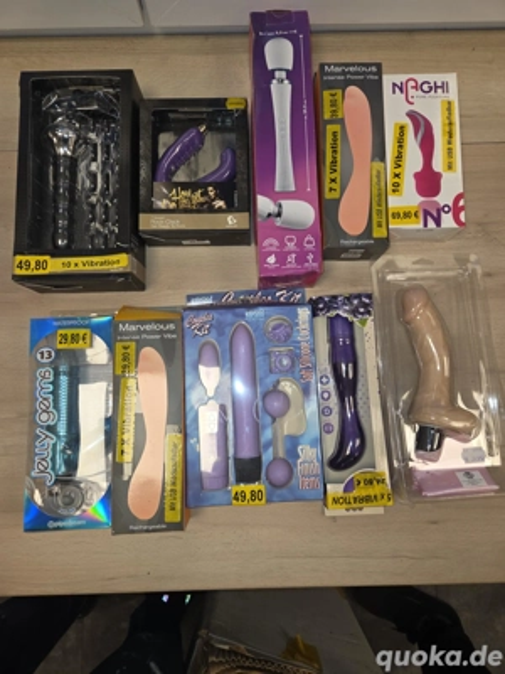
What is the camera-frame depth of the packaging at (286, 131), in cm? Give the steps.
Edge pixels: (277, 10), (291, 284)
Physical span parallel to the image plane ≈ 38.0 cm
Span in pixels = sqrt((291 - 277)^2 + (284 - 10)^2) = 274 px
Focal length ≈ 450 px
Distance = focal length * physical span / span in pixels = 450 * 38.0 / 274 = 62.4 cm
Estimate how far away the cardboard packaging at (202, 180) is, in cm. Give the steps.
Edge pixels: (194, 98), (194, 245)
Physical span parallel to the image plane ≈ 20.6 cm
Span in pixels = 245 - 98 = 147 px
Distance = focal length * physical span / span in pixels = 450 * 20.6 / 147 = 63.1 cm
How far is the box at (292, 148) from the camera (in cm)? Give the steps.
Edge pixels: (276, 10), (292, 284)
Physical span parallel to the image plane ≈ 38.0 cm
Span in pixels = sqrt((292 - 276)^2 + (284 - 10)^2) = 274 px
Distance = focal length * physical span / span in pixels = 450 * 38.0 / 274 = 62.4 cm
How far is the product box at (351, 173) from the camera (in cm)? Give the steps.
Edge pixels: (348, 63), (355, 260)
Physical span parallel to the image plane ≈ 27.3 cm
Span in pixels = sqrt((355 - 348)^2 + (260 - 63)^2) = 197 px
Distance = focal length * physical span / span in pixels = 450 * 27.3 / 197 = 62.4 cm
